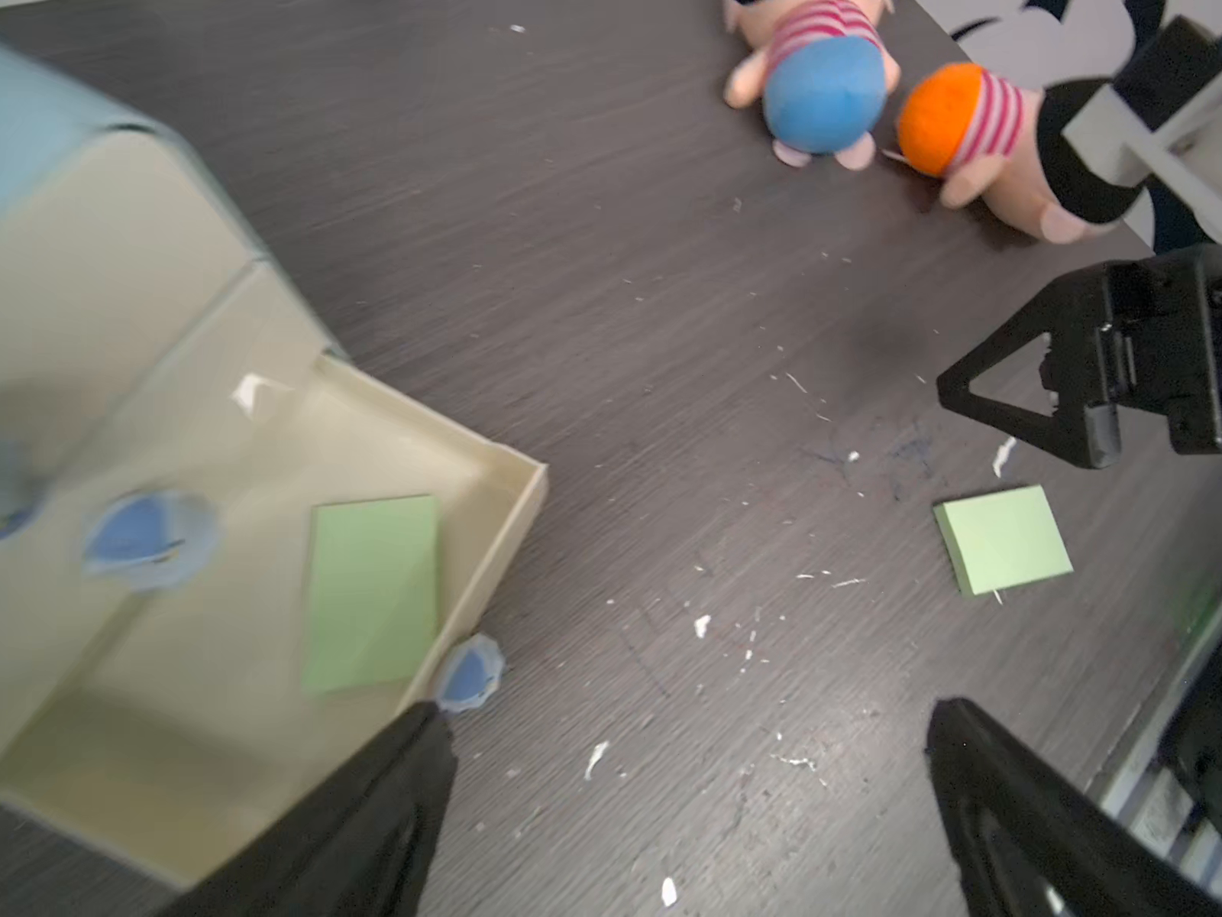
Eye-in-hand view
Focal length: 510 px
The real-world width of the light green sticky note is close to 0.06 meters.
